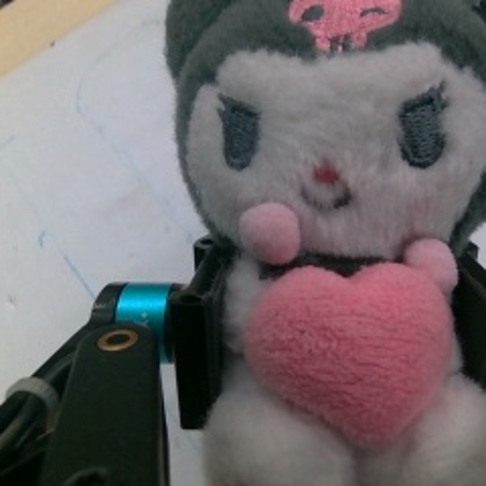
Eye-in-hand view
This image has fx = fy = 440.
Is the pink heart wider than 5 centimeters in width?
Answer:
Nope.
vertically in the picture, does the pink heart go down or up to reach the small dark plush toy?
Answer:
Up.
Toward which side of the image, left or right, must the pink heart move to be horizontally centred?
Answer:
Left.
